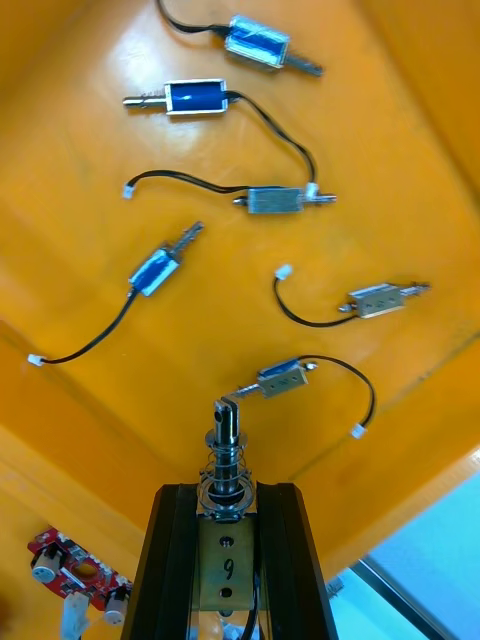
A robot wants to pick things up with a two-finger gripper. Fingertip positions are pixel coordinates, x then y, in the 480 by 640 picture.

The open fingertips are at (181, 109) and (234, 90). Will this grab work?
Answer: No

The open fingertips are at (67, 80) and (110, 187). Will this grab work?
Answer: No

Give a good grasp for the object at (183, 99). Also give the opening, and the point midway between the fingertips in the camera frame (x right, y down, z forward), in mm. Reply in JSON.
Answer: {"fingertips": [[183, 61], [186, 138]], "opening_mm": 37, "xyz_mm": [-24, -111, 207]}

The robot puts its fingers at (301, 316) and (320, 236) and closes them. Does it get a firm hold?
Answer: No

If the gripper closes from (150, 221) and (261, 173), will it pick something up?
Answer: No

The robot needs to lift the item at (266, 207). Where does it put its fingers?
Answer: [[280, 231], [281, 165]]

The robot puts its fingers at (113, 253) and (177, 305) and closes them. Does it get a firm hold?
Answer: Yes

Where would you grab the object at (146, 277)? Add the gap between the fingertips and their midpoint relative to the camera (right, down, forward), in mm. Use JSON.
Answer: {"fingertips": [[108, 271], [156, 313]], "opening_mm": 37, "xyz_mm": [-58, -10, 233]}

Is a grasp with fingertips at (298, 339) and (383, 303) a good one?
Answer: No

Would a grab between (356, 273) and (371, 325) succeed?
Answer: Yes

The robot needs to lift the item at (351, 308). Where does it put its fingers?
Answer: [[361, 272], [371, 324]]

